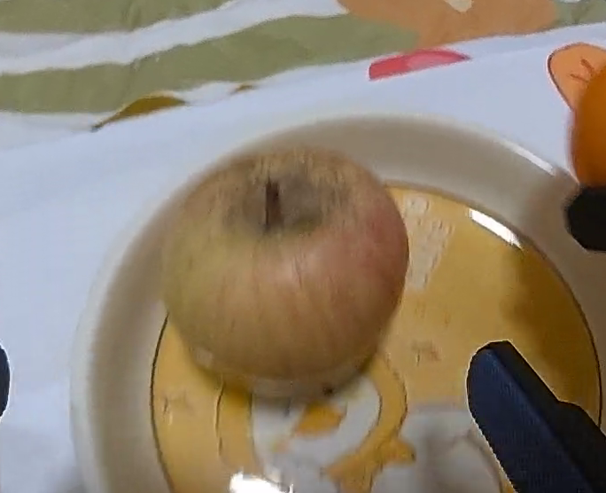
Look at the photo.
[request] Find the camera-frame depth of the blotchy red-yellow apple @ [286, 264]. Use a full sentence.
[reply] From the viewpoint of this photo, the blotchy red-yellow apple @ [286, 264] is 5.2 inches away.
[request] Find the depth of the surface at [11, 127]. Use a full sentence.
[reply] From the viewpoint of this photo, the surface at [11, 127] is 19.2 inches away.
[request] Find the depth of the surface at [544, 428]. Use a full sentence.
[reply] From the viewpoint of this photo, the surface at [544, 428] is 3.3 inches away.
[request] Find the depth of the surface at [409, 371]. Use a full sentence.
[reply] From the viewpoint of this photo, the surface at [409, 371] is 7.3 inches away.
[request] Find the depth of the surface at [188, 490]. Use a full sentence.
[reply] From the viewpoint of this photo, the surface at [188, 490] is 6.2 inches away.
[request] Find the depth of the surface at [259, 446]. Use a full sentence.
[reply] From the viewpoint of this photo, the surface at [259, 446] is 6.6 inches away.
